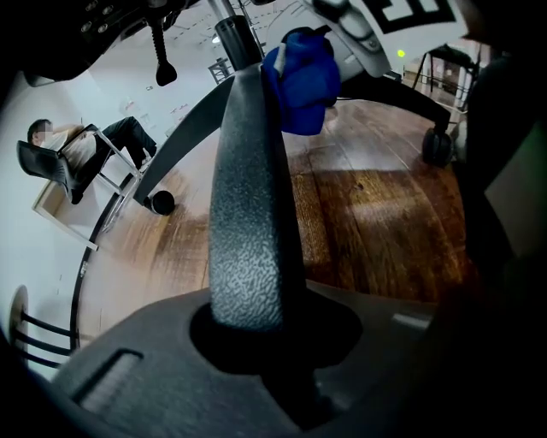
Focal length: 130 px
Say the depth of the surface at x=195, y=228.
That's 0.215 meters.
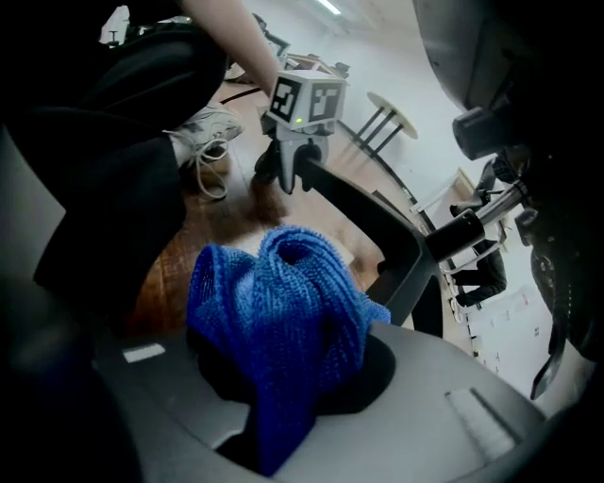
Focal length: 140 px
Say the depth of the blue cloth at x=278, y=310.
That's 0.064 meters.
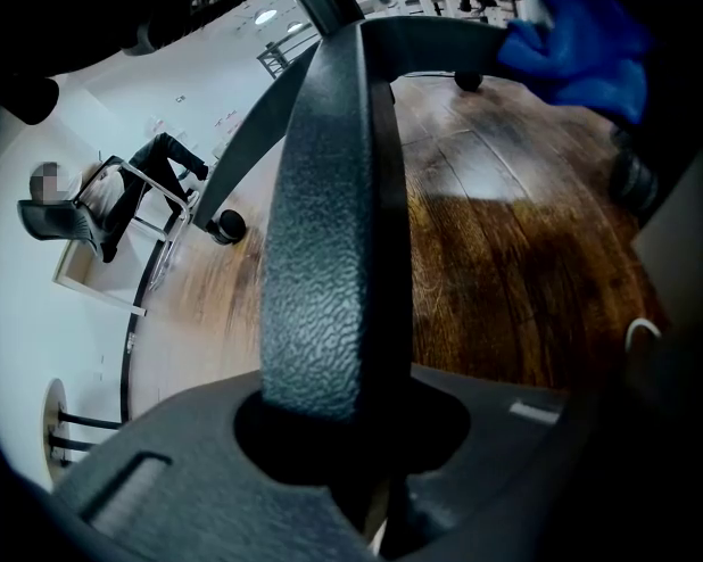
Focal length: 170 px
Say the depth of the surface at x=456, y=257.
That's 0.130 meters.
